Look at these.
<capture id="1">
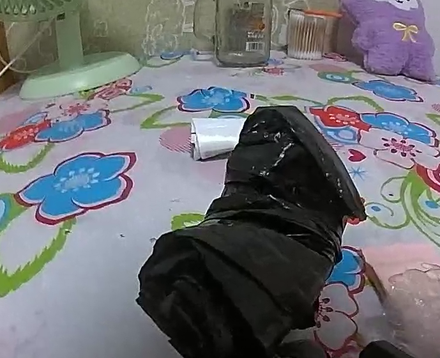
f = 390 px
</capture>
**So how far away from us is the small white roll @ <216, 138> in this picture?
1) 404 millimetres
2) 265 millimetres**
2

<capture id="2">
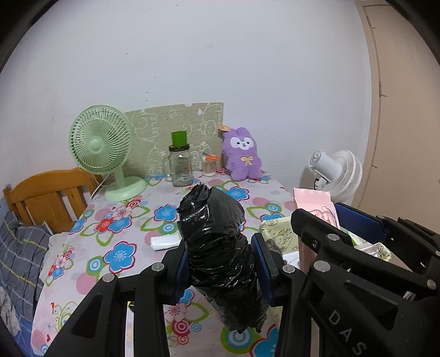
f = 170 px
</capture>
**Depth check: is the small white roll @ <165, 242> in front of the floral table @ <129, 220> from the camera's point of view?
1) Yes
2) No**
1

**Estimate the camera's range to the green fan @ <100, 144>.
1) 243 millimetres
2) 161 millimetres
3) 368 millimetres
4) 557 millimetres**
3

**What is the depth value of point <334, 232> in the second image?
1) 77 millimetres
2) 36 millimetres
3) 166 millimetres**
1

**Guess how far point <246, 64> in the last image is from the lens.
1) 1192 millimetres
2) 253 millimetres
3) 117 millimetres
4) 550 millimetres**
4

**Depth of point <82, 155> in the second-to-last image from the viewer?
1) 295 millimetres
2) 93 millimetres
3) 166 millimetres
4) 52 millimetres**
1

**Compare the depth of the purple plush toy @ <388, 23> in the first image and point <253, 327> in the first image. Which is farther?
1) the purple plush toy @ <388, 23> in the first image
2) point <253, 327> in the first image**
1

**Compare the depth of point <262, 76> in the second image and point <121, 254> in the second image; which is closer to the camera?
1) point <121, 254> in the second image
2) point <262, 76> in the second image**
1

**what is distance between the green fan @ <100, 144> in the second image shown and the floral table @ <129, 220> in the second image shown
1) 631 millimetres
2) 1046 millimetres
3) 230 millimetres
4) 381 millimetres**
3

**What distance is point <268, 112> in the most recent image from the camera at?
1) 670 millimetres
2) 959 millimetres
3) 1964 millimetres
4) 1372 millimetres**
1

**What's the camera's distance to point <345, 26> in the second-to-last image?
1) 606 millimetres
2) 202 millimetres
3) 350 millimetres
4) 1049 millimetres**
1

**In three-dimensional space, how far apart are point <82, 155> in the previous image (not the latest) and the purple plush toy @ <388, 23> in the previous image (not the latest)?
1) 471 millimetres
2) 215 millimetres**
1

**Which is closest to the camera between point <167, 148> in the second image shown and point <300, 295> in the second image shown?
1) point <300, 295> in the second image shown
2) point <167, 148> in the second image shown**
1

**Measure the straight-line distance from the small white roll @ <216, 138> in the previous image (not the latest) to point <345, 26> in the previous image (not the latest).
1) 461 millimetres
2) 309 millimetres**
1

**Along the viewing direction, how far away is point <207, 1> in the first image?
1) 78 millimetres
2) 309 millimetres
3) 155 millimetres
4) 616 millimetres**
4

